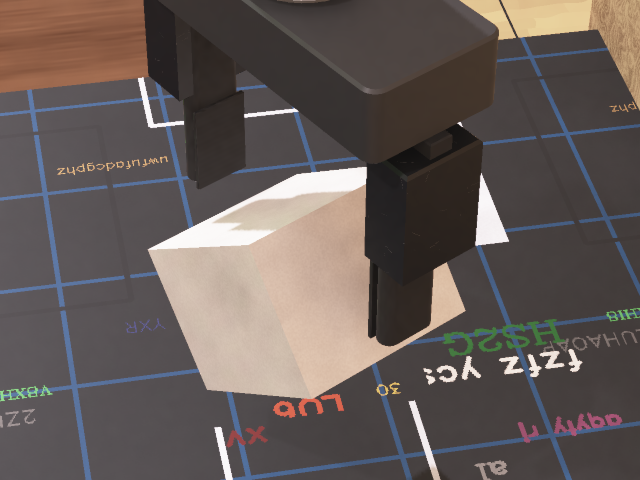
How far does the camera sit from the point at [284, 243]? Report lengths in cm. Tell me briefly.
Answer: Roughly 64.9 centimeters.
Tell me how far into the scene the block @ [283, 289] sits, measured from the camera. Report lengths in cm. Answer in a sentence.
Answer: The block @ [283, 289] sits about 64.8 centimeters away.
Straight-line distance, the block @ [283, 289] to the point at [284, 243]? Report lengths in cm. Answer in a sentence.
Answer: I'd say 1.5 centimeters.
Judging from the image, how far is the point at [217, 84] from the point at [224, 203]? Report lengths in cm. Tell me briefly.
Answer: Approximately 16.7 centimeters.
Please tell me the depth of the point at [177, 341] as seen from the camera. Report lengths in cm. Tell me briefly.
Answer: Roughly 78.7 centimeters.
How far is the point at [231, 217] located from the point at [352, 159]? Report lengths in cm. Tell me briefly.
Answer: Roughly 17.7 centimeters.
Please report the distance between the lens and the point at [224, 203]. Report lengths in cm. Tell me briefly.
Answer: Roughly 84.9 centimeters.
